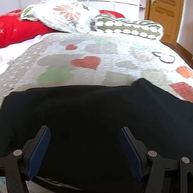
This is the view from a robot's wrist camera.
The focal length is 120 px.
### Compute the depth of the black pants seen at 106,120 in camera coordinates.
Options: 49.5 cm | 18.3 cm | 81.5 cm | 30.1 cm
18.3 cm

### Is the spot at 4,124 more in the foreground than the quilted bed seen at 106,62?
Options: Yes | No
Yes

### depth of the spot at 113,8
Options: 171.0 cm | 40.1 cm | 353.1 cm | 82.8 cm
171.0 cm

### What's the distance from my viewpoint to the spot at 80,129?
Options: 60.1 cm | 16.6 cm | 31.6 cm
16.6 cm

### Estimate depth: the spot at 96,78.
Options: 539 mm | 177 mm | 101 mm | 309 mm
309 mm

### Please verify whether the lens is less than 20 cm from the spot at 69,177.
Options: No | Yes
Yes

